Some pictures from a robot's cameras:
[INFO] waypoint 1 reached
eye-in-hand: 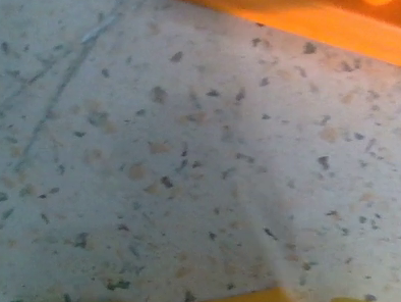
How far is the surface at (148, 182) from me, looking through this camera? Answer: About 89mm.
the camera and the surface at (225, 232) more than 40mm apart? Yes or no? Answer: Yes.
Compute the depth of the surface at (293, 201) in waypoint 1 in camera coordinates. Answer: About 91mm.
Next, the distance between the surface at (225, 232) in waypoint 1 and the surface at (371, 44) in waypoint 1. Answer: About 52mm.
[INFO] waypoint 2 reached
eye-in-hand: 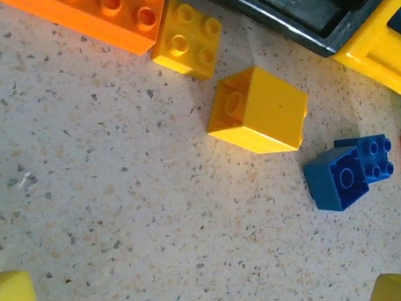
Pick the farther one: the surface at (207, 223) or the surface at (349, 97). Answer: The surface at (349, 97).
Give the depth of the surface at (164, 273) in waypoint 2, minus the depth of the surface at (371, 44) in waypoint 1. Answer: 84mm.
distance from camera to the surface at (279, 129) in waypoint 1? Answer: About 91mm.
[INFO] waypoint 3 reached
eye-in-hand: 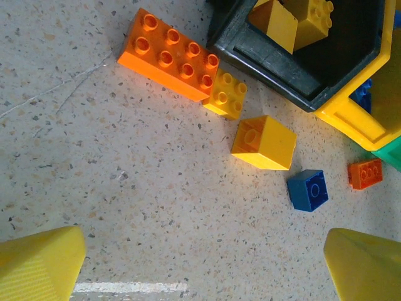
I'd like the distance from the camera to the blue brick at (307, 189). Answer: About 230mm.
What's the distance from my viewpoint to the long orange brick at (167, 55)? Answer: About 153mm.
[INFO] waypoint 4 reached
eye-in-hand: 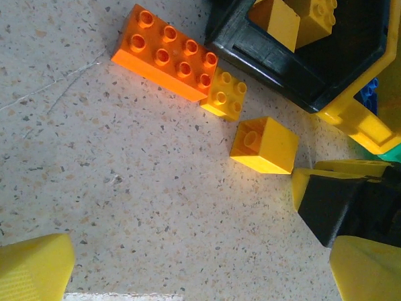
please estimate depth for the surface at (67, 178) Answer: About 144mm.
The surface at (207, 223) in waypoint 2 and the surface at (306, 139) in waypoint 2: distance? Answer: About 92mm.
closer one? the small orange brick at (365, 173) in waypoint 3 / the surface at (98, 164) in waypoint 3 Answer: The surface at (98, 164) in waypoint 3.
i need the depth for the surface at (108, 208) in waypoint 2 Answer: About 156mm.
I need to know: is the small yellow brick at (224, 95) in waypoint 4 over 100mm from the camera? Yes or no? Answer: Yes.
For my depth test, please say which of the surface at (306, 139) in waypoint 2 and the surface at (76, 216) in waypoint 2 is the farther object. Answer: The surface at (306, 139) in waypoint 2.
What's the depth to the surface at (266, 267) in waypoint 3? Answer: About 223mm.
